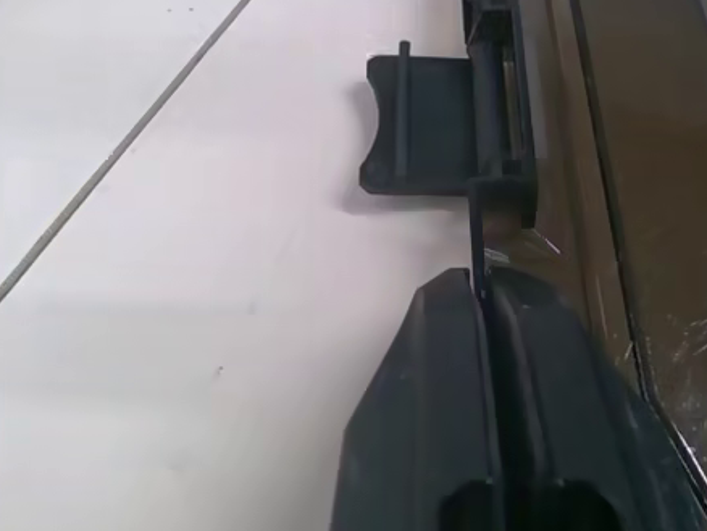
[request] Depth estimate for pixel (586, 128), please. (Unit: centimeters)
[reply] Somewhere near 12 centimeters.
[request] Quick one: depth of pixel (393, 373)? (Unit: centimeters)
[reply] The depth is 8 centimeters.
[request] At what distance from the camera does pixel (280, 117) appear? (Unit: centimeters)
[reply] The depth is 12 centimeters.
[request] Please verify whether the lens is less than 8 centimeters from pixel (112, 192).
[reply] no
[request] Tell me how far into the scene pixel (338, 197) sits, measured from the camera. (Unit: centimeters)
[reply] I'd say 11 centimeters.
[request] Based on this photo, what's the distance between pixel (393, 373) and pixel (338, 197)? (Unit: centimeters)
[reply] Roughly 4 centimeters in a straight line.
